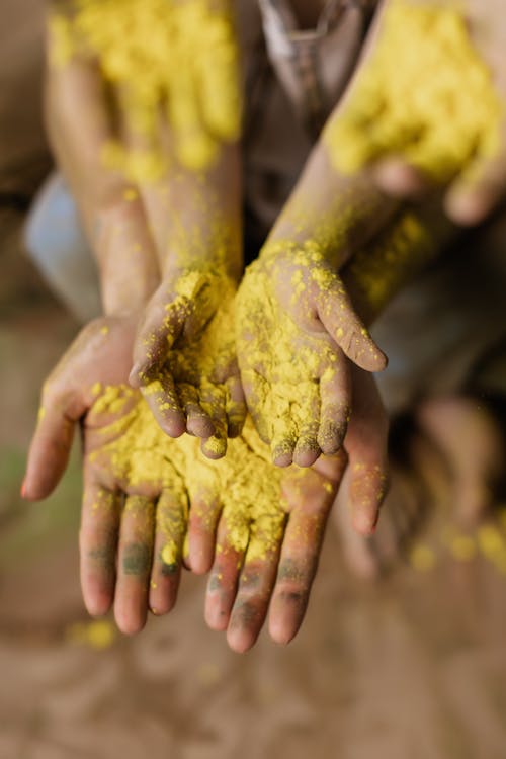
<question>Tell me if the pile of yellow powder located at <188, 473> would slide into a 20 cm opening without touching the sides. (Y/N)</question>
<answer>Y.</answer>
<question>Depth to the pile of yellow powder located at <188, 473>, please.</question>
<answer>Approximately 65.3 cm.</answer>
